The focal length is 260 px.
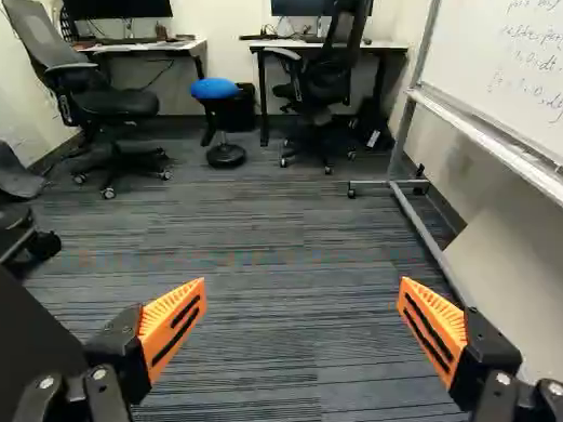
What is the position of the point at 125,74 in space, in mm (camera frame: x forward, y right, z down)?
(2590, -1476, -1298)

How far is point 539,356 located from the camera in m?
0.734

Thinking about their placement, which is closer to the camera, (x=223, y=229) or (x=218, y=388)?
(x=218, y=388)

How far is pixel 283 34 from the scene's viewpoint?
2351mm

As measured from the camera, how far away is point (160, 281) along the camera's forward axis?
1.223 metres

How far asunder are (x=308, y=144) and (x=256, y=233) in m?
1.199

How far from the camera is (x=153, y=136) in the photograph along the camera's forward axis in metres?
2.598

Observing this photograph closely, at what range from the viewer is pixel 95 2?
2.117 m

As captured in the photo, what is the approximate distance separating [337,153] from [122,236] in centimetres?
173.4

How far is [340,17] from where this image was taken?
1.492 m

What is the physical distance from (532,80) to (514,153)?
0.198 m

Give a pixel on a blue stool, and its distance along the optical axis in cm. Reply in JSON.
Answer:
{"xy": [216, 90], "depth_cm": 174.6}

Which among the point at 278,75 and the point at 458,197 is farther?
the point at 278,75

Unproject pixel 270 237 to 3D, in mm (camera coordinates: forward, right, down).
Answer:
(1446, -60, 149)

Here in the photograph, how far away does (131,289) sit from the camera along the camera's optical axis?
1193 mm

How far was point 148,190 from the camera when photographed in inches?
73.07

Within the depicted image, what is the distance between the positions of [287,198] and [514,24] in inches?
50.81

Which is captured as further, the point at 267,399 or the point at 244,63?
the point at 244,63
